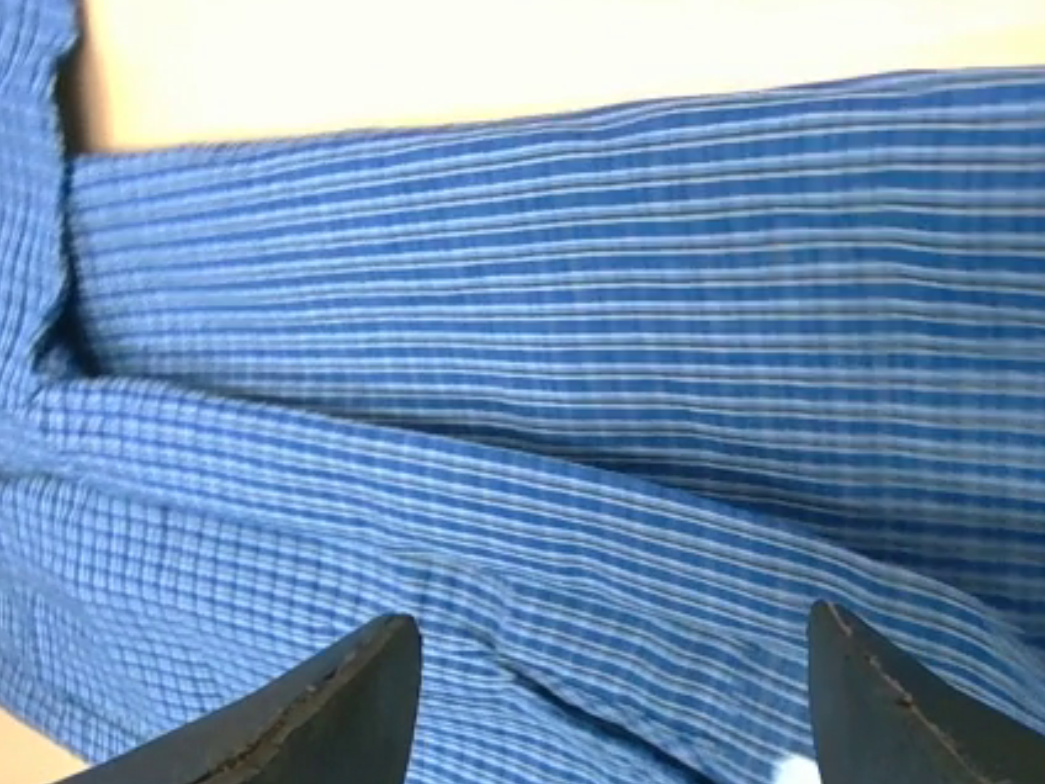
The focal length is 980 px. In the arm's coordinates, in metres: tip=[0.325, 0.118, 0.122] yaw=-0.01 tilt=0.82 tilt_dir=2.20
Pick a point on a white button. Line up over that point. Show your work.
White button: at (797, 780)
Spot straight below the gripper: (829, 508)
Error right in the image: about -0.006 m
Error up in the image: about -0.069 m
Image right, in the arm's axes = (cos(yaw), sin(yaw)) = (cos(-0.01), sin(-0.01)) = (1.000, -0.010)
Image up, in the arm's axes = (-sin(yaw), cos(yaw)) = (0.010, 1.000)
Move = error right * image right + error up * image up = -0.006 * (1.000, -0.010) + (-0.069) * (0.010, 1.000) = (-0.007, -0.069) m
New position = tip + move = (0.325, 0.118) + (-0.007, -0.069) = (0.318, 0.049) m
Length of the move = sqrt((-0.007)^2 + (-0.069)^2) = 0.069 m
Lined up already (within 0.02 m)? 0.069 >= 0.02, so no
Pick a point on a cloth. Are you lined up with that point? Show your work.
Cloth: at (1021, 363)
Spot straight below the gripper: (829, 508)
Error right in the image: about 0.039 m
Error up in the image: about 0.033 m
Image right, in the arm's axes = (cos(yaw), sin(yaw)) = (cos(-0.01), sin(-0.01)) = (1.000, -0.010)
Image up, in the arm's axes = (-sin(yaw), cos(yaw)) = (0.010, 1.000)
Move = error right * image right + error up * image up = 0.039 * (1.000, -0.010) + 0.033 * (0.010, 1.000) = (0.039, 0.033) m
New position = tip + move = (0.325, 0.118) + (0.039, 0.033) = (0.364, 0.151) m
Length of the move = sqrt(0.039^2 + 0.033^2) = 0.051 m
Lined up (within 0.02 m)? 0.051 >= 0.02, so no
